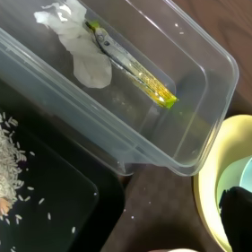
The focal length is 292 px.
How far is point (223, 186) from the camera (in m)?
0.345
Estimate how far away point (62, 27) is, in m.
0.301
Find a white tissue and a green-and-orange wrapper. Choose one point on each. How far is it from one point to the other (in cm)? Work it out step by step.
White tissue: pixel (75, 39), depth ≈ 29.8 cm
Green-and-orange wrapper: pixel (135, 77), depth ≈ 31.5 cm
Gap across the image ≈ 7.4 cm
Depth gap = 31.5 - 29.8 = 1.7 cm
Total distance = sqrt(gap across the image^2 + depth gap^2) = sqrt(7.4^2 + 1.7^2) = 7.6 cm
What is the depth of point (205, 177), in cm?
34.7
